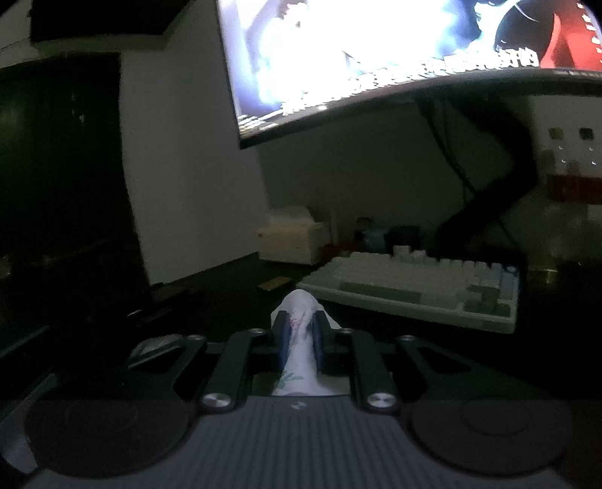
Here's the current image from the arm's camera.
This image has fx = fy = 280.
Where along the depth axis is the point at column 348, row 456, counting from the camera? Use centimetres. 3.9 cm
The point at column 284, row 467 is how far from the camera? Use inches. 1.5 in
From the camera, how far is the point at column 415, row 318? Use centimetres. 30.4 cm
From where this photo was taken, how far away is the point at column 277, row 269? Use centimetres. 56.1 cm
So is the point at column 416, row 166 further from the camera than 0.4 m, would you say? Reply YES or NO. YES
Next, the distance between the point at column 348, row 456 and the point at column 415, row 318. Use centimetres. 30.0 cm
